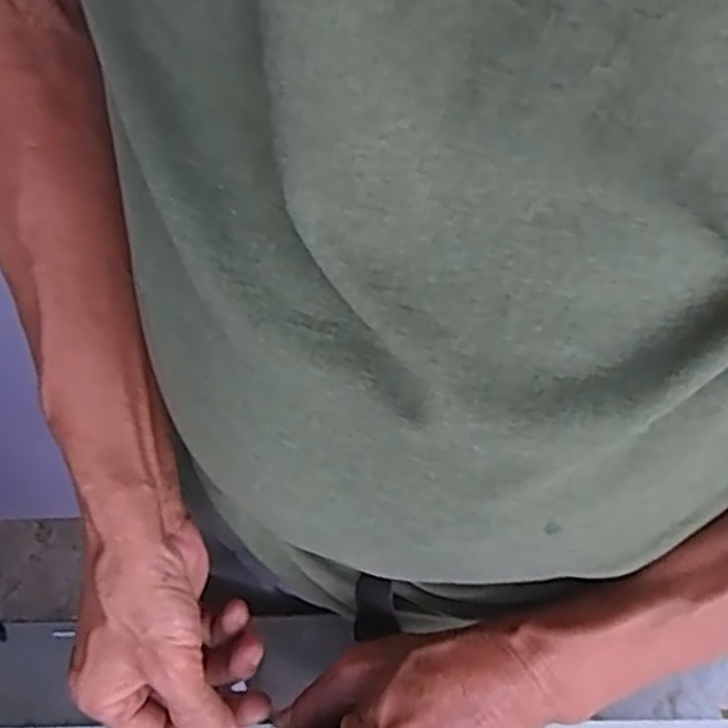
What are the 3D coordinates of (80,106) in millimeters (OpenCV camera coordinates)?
(-125, -111, 362)

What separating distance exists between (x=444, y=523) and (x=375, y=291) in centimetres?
8.7

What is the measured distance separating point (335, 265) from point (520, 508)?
102 millimetres

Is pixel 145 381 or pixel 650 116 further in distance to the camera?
pixel 145 381

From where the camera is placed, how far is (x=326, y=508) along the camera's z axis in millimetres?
299

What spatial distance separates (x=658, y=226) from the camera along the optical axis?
253 mm

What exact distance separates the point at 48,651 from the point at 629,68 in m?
0.407

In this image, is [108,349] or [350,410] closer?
[350,410]

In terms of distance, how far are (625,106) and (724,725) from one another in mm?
355

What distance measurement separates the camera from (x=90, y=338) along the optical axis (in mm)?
358

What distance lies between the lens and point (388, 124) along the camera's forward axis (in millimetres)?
225

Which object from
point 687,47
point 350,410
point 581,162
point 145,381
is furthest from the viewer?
point 145,381

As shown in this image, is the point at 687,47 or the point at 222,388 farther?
the point at 222,388

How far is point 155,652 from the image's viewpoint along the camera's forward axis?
339 millimetres

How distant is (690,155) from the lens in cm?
21.6

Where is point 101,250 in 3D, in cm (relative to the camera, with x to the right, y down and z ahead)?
(-11.8, -5.0, 36.4)

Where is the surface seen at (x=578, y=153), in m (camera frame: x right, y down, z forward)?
(0.056, -0.055, 0.233)

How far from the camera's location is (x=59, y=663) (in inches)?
16.95

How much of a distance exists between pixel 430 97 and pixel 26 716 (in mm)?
378

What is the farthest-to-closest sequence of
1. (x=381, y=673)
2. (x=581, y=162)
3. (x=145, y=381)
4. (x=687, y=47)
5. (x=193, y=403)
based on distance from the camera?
1. (x=145, y=381)
2. (x=381, y=673)
3. (x=193, y=403)
4. (x=581, y=162)
5. (x=687, y=47)

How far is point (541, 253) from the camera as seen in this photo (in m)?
0.251

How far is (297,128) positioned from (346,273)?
1.80 inches

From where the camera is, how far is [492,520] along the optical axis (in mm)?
276
